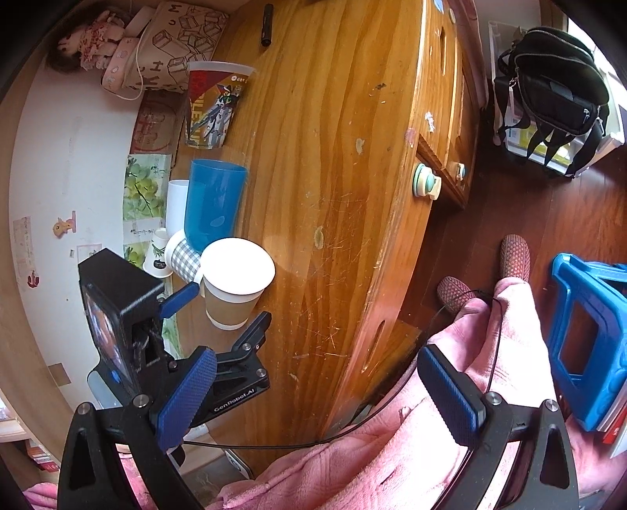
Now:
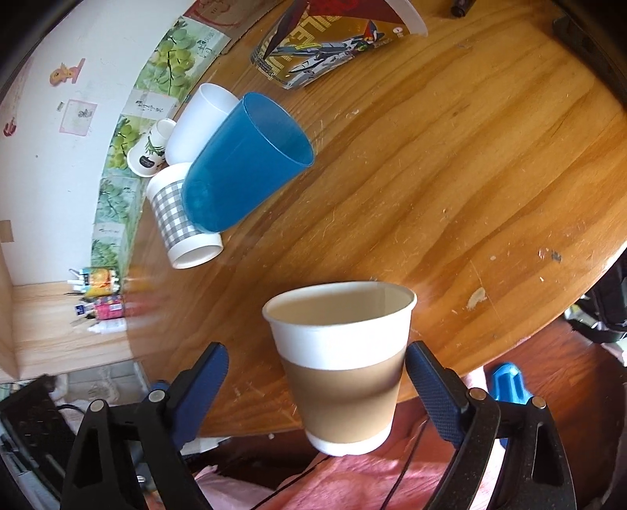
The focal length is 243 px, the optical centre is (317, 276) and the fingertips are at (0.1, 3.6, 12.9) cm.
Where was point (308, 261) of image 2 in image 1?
[275, 221]
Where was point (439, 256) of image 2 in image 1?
[327, 150]
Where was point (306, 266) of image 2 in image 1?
[276, 225]
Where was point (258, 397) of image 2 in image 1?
[307, 361]
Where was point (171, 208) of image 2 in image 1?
[184, 256]
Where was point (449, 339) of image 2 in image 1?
[367, 177]
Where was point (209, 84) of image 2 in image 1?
[172, 181]
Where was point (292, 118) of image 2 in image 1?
[229, 162]
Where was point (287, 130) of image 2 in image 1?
[227, 168]
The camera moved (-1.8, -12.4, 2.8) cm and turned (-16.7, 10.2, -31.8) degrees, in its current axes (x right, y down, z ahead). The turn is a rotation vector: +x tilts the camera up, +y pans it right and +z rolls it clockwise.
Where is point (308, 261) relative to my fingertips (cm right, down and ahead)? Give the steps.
Match in image 1: (275, 221)
Lens distortion: small
Corrected for the turn = (275, 221) rotated by (16.7, -10.2, 31.8) degrees = (286, 108)
Shift in y = 108 - 261 = -153 px
Pixels from centre = 108 - 276 = -168 px
Depth = (focal length * move down - pixels from centre * move ahead) / shift = (243 * (-12.4) - (-168) * 2.8) / (-153) = (-3013.2 - (-470.4)) / (-153) = -2542.8 / (-153) = 16.6 cm
Right of the camera = (x - centre x) * depth / focal length = (308 - 317) * 16.6 / 243 = -0.6 cm
Down from the camera = (y - centre y) * depth / focal length = (261 - 276) * 16.6 / 243 = -1.0 cm
Offset = (right, down, depth) - fingertips = (-0.6, -1.0, 16.6) - (0.1, 3.6, 12.9) = (-0.7, -4.6, 3.7) cm
If I closed now, would that point be between the fingertips? no
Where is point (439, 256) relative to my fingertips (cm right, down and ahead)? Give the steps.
Match in image 1: (327, 150)
Lens distortion: too large to triangulate
Estimated depth ≈ 11.7 cm
Right of the camera ≈ 6.5 cm
Down from the camera ≈ -1.1 cm
Offset = (right, down, depth) - fingertips = (6.5, -1.1, 11.7) - (0.1, 3.6, 12.9) = (6.4, -4.7, -1.2) cm
If I closed now, would that point be between the fingertips? no
